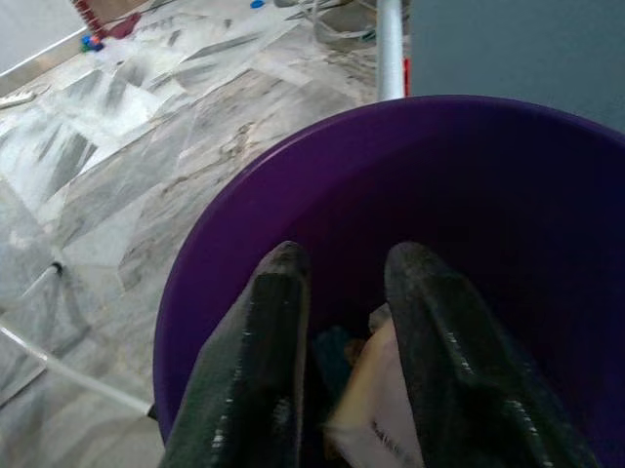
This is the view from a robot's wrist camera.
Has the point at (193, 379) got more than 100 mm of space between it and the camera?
no
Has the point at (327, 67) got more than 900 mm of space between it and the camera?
yes
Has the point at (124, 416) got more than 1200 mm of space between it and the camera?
no
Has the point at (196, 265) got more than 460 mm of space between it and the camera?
no
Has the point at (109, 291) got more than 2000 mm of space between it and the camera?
no
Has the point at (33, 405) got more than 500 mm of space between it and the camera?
yes
